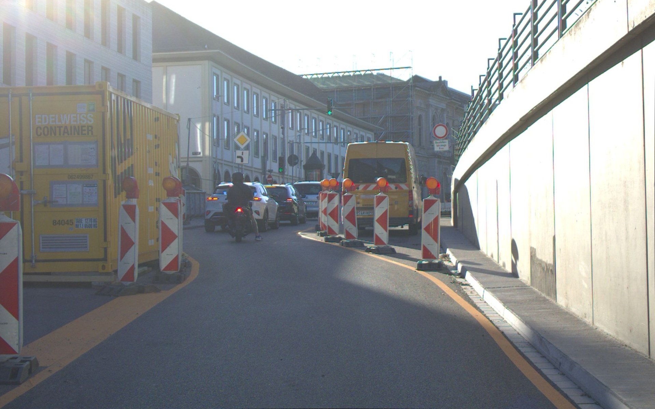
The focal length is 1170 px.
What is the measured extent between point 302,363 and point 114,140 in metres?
7.05

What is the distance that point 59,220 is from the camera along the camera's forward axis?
16.1m

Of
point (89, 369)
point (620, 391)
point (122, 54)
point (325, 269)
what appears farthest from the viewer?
point (122, 54)

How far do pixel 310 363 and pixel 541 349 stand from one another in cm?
221

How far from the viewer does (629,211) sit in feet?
31.7

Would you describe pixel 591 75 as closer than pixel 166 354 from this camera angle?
No

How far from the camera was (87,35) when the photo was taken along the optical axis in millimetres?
57676

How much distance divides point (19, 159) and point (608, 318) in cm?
889

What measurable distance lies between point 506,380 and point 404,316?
419cm

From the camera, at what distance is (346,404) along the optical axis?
8.03 metres

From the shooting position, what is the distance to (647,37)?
882cm

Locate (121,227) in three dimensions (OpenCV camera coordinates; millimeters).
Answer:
(-2827, 378, 16254)

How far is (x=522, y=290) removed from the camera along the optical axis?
1469 centimetres

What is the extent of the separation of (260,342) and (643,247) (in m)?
3.73

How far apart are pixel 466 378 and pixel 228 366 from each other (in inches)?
78.0

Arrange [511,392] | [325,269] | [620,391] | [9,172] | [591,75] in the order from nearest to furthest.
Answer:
1. [620,391]
2. [511,392]
3. [591,75]
4. [9,172]
5. [325,269]

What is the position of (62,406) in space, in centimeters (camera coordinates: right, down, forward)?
(-176, 138, 785)

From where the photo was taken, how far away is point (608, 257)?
416 inches

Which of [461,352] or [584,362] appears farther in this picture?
[461,352]

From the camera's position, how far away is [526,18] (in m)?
16.5

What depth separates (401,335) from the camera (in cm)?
1161

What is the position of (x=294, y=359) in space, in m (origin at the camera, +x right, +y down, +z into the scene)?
(-0.26, 1.35, 10.00)

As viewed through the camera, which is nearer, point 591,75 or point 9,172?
point 591,75
